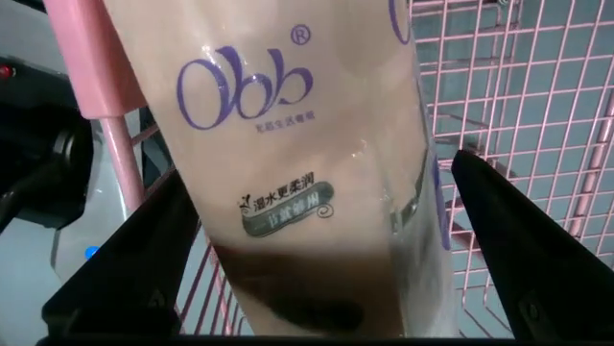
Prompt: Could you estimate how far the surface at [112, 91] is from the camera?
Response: 97 mm.

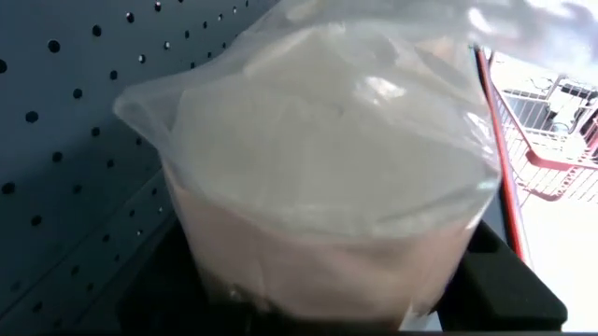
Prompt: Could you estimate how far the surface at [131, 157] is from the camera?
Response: 208 mm.

